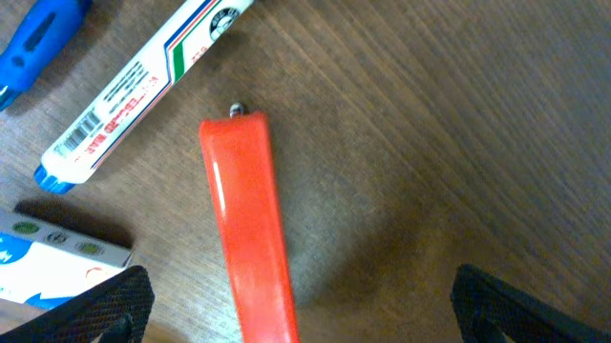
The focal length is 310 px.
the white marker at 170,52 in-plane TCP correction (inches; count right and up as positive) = -1.8, 2.5
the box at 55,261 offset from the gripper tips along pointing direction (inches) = 0.7
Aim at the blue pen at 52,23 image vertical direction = up
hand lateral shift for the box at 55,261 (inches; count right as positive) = -3.7
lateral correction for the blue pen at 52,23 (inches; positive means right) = -3.3
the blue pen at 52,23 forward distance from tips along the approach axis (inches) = 1.6
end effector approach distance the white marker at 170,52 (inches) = 1.6
